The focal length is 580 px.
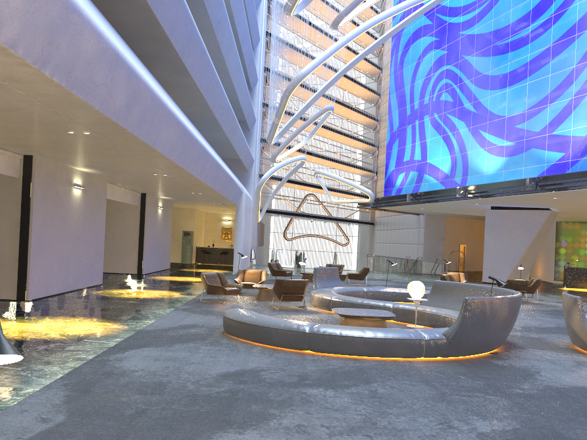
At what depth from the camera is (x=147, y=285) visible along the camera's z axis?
64.3 ft

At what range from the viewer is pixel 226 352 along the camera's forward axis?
8650mm

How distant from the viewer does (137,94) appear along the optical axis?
9.56 meters

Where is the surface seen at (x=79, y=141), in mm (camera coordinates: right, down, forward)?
(-4186, -1527, 11436)

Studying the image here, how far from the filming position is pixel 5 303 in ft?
42.8

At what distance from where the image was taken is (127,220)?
24.5 metres

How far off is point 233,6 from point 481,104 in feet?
44.3

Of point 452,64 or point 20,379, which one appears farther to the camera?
point 452,64

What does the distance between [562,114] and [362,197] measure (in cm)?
3234

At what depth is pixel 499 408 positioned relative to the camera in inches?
248

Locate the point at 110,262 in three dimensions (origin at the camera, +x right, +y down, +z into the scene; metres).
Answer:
(-7.68, 1.80, 24.45)

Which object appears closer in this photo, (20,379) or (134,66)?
(20,379)

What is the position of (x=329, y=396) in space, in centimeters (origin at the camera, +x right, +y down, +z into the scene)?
(40, 196, 640)

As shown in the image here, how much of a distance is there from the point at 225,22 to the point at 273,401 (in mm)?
16760

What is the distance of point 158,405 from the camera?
18.9ft

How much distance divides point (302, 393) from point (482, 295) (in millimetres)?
6691

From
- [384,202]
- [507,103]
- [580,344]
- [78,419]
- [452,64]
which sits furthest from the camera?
[384,202]

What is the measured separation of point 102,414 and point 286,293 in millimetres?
9223

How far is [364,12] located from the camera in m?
57.9

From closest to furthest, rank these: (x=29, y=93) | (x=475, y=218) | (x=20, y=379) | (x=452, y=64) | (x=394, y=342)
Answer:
1. (x=20, y=379)
2. (x=29, y=93)
3. (x=394, y=342)
4. (x=452, y=64)
5. (x=475, y=218)

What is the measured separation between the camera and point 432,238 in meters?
44.1

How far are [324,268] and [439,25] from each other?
22487 millimetres

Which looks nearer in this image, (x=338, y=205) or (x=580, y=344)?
(x=580, y=344)
